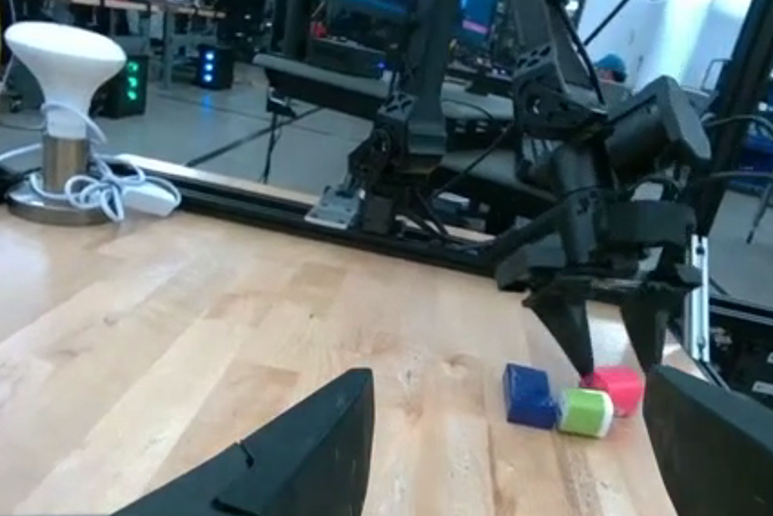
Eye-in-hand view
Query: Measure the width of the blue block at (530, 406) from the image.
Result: 3.7 centimeters.
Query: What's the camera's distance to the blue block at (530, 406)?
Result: 42.9 centimeters.
